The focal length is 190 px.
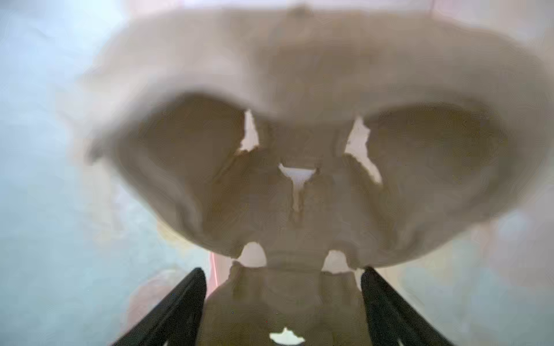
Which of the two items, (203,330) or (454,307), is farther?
(454,307)

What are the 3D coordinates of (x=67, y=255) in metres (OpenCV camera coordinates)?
(-0.164, 0.061, 0.146)

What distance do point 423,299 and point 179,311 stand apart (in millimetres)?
209

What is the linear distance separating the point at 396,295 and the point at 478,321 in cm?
21.1

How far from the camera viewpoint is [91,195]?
0.13 metres

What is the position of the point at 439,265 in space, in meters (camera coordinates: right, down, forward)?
(0.130, 0.077, 0.162)

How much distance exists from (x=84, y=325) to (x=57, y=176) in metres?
0.14

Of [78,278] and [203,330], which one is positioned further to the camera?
[78,278]

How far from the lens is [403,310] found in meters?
0.07

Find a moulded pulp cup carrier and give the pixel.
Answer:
(299,75)

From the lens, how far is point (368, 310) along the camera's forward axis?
0.296ft

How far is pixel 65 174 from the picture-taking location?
12.4 cm

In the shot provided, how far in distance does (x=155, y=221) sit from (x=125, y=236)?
1.09 inches

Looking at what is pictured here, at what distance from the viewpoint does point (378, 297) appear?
81 millimetres

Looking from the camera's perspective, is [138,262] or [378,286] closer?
[378,286]

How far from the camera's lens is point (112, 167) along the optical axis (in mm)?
123

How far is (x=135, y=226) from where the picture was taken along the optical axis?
139 millimetres

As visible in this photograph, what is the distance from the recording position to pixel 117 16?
0.312 ft
